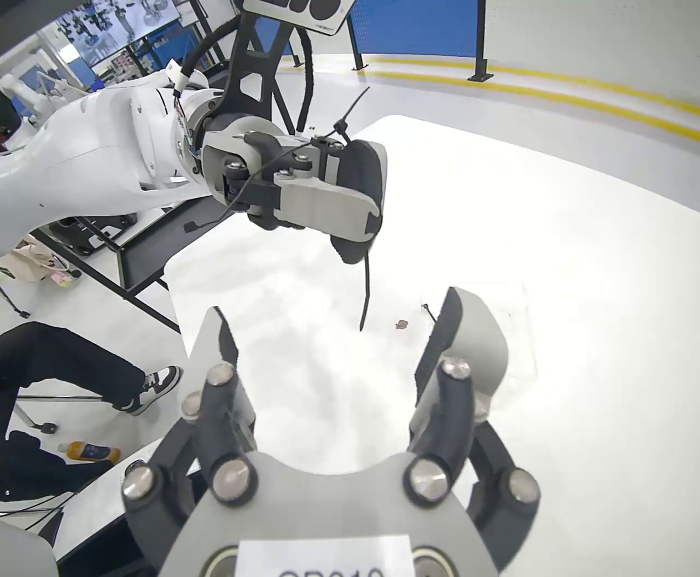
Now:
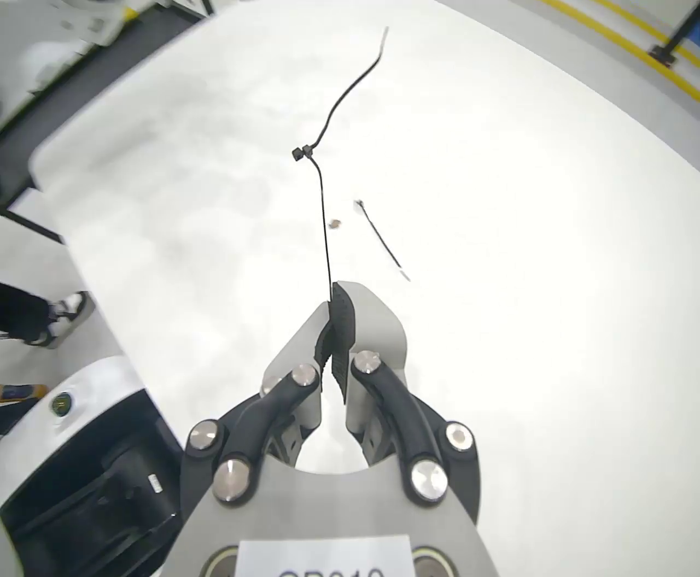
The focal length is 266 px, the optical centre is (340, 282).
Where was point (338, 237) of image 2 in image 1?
[405, 337]
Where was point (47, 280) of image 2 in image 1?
[148, 355]
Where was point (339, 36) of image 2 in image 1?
[403, 169]
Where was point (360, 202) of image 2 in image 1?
[425, 305]
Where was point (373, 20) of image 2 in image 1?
[431, 154]
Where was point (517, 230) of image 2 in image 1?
[594, 334]
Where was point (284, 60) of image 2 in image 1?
hidden
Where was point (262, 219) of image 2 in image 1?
[337, 318]
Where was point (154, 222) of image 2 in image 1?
[251, 317]
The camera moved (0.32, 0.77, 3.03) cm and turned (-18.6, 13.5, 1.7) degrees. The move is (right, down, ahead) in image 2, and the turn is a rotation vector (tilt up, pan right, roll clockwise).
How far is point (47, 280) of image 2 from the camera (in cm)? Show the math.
Match in image 1: (148, 355)
Lens distortion: too large to triangulate
Depth by eye ≈ 84.5 cm
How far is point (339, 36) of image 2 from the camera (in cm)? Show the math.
Match in image 1: (403, 169)
Lens distortion: too large to triangulate
Depth by eye ≈ 34.5 cm
